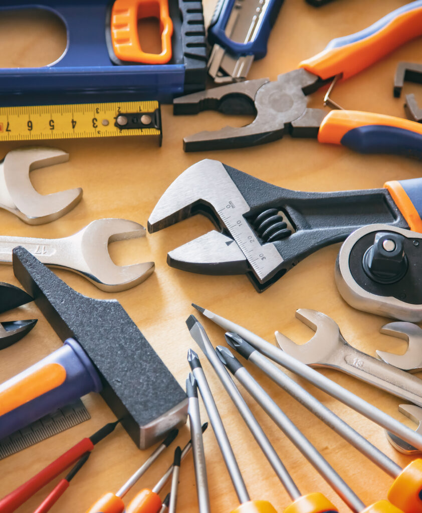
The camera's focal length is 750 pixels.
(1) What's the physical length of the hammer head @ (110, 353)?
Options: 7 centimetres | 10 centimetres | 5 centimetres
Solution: 10 centimetres
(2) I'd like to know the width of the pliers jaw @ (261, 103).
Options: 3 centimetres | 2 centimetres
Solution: 3 centimetres
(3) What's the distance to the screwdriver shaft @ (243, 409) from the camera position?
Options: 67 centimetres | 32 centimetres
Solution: 32 centimetres
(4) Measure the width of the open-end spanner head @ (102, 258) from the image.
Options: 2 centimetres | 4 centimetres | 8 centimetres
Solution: 4 centimetres
